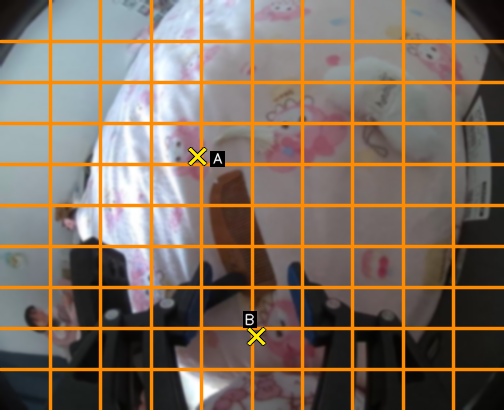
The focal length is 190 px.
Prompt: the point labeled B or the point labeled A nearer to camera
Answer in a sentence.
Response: Of the point labeled B and the point labeled A, the lower depth value goes to the point labeled B.

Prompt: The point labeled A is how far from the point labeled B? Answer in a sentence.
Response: In the real scene, the point labeled B and the point labeled A are separated by 203 mm, point to point.

